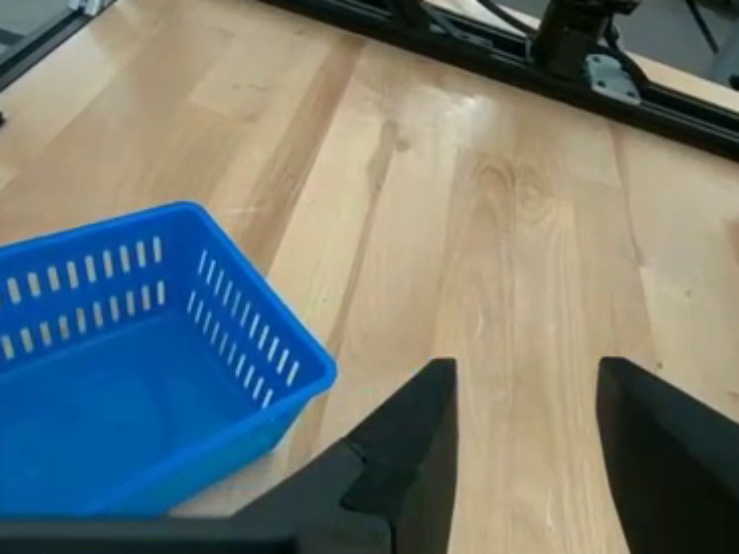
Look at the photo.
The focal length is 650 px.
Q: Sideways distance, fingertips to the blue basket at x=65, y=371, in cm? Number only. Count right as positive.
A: -17.9
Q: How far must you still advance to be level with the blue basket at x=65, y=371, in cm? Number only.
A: 14.3
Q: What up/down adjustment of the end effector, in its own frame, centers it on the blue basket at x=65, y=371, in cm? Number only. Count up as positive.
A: -7.9
